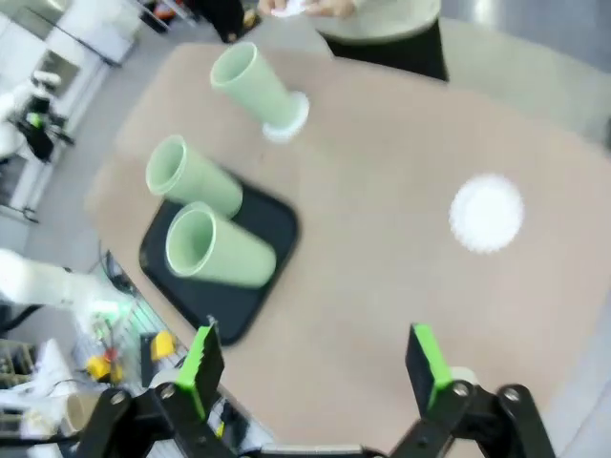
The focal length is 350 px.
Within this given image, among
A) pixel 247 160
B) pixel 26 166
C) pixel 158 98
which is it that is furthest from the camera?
pixel 26 166

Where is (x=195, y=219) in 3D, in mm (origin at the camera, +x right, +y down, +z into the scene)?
(-149, -24, 445)

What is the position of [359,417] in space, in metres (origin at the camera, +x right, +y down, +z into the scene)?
(0.070, 0.241, 0.418)

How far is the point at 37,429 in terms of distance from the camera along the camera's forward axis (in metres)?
0.691

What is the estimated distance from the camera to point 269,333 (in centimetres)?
51.1

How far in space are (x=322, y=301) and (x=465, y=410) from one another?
15.99 inches

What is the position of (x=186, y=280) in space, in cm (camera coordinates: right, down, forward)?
(-22.4, 7.8, 61.4)

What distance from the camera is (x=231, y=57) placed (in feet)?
1.633

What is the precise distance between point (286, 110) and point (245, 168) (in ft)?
0.432

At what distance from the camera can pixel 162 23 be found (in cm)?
272.5

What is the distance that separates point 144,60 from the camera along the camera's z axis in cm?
285.9

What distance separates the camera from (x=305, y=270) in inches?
20.14

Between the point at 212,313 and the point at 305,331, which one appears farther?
the point at 212,313

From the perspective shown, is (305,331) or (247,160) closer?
(305,331)

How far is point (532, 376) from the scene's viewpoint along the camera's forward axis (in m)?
0.337

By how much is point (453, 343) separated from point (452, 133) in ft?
0.969

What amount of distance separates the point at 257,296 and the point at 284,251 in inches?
3.30

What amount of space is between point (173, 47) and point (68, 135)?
69.96 inches

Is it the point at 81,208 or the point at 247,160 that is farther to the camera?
the point at 81,208

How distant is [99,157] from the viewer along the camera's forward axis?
2693mm

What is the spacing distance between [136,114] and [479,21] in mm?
1766

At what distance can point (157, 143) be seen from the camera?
78.8 centimetres

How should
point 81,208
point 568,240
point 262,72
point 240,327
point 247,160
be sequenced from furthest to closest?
point 81,208 > point 247,160 > point 240,327 > point 262,72 > point 568,240
